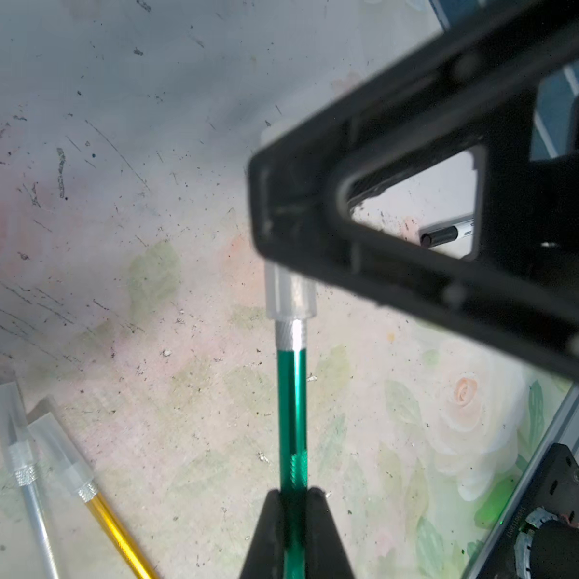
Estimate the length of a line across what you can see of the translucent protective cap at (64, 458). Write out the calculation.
Real span ≈ 4.0 cm
Opposite edges: (38, 417), (83, 486)
Apparent span = sqrt((83 - 38)^2 + (486 - 417)^2) = 82 px
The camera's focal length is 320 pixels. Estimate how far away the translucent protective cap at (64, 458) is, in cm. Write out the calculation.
Distance from the camera = focal length * real span / apparent span = 320 * 4.0 / 82 = 15.6 cm
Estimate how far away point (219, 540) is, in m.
0.197
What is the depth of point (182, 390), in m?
0.195
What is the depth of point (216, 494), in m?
0.198
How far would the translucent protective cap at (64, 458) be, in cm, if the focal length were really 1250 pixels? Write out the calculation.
Distance from the camera = focal length * real span / apparent span = 1250 * 4.0 / 82 = 61.0 cm
